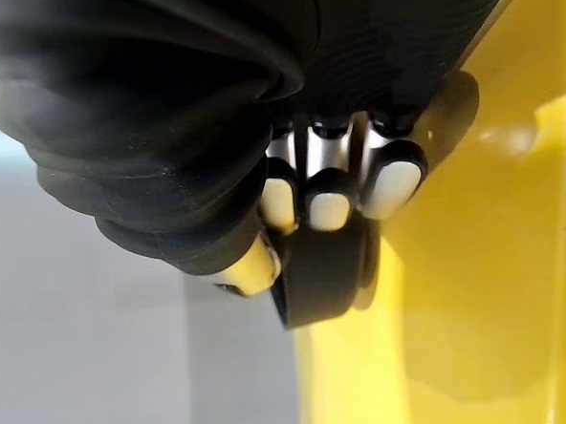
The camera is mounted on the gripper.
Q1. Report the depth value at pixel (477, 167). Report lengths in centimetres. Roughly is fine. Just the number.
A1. 12

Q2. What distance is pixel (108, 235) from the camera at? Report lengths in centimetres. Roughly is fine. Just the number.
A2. 8

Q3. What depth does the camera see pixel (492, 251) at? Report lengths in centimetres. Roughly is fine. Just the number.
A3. 11

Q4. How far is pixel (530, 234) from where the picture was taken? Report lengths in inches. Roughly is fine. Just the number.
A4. 4

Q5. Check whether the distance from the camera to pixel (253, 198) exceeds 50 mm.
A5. Yes.

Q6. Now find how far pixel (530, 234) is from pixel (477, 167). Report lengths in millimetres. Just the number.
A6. 31

